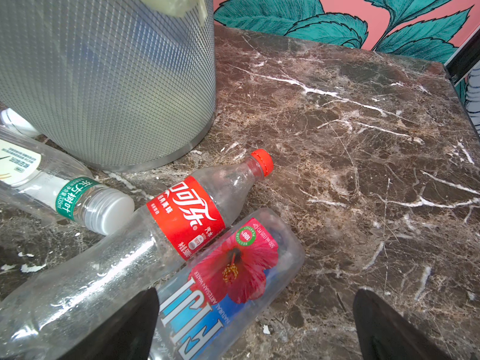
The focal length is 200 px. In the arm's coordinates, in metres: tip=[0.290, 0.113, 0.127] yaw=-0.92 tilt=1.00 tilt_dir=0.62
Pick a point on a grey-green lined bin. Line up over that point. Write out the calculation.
Grey-green lined bin: at (109, 77)
Going straight down, the gripper lands at: (247, 305)
Error right in the picture: about -0.112 m
Error up in the picture: about 0.144 m
Picture right, in the arm's axes = (cos(yaw), sin(yaw)) = (cos(-0.92), sin(-0.92)) = (0.606, -0.796)
Picture up, in the arm's axes = (-sin(yaw), cos(yaw)) = (0.796, 0.606)
Move = error right * picture right + error up * picture up = -0.112 * (0.606, -0.796) + 0.144 * (0.796, 0.606) = (0.047, 0.176) m
Target = tip + move = (0.290, 0.113) + (0.047, 0.176) = (0.337, 0.289) m
Distance to move = sqrt(0.047^2 + 0.176^2) = 0.182 m
Lined up before the move (within 0.02 m)? 0.182 >= 0.02, so no
